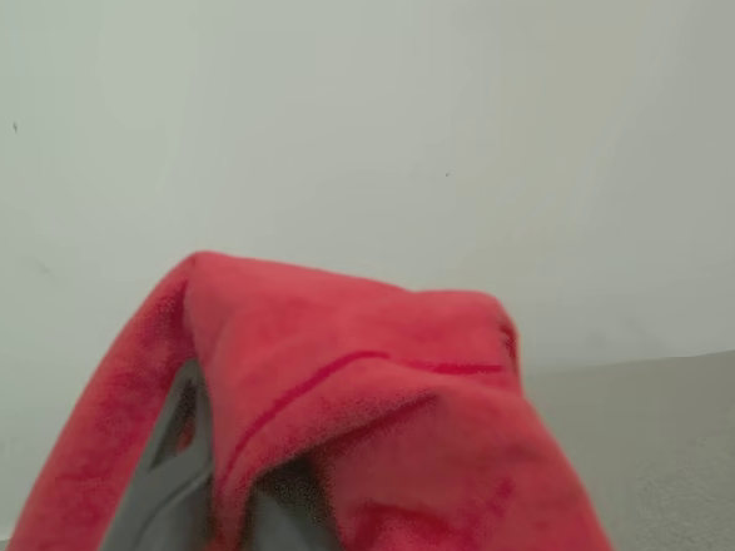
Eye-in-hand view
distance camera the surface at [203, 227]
approximately 28.6 inches
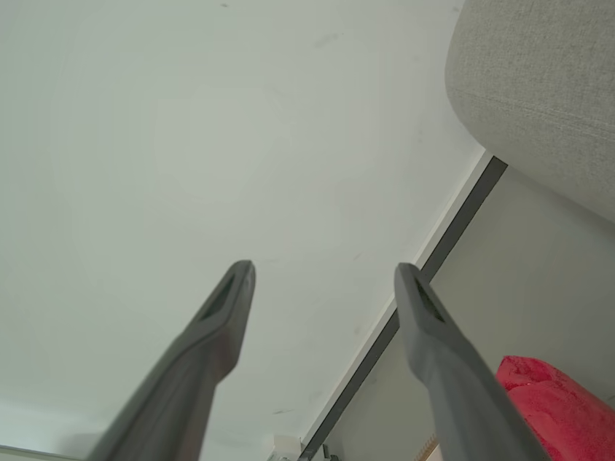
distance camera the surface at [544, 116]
approximately 9.6 inches
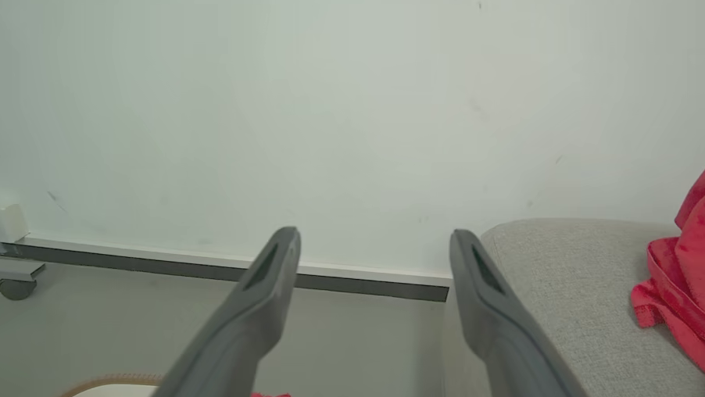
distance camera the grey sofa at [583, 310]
approximately 12.6 inches
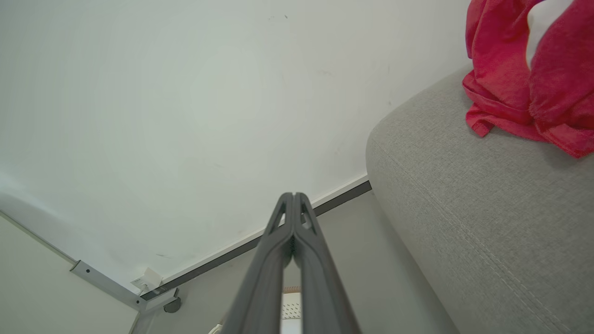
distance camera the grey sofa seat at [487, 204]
approximately 8.3 inches
